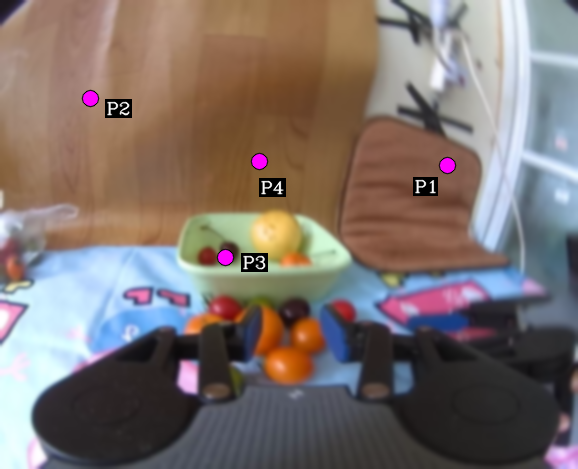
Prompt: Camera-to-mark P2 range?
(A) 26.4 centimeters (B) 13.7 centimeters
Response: (A) 26.4 centimeters

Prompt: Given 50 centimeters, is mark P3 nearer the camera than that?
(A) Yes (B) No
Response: (A) Yes

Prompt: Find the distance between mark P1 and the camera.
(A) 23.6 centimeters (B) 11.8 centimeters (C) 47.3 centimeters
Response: (C) 47.3 centimeters

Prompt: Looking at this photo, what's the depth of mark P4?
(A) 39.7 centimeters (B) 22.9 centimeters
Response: (A) 39.7 centimeters

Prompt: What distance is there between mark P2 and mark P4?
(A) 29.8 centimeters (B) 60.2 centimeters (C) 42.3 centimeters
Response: (A) 29.8 centimeters

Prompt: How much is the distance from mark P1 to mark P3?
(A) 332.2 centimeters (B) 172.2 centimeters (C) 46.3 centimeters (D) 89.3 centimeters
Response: (C) 46.3 centimeters

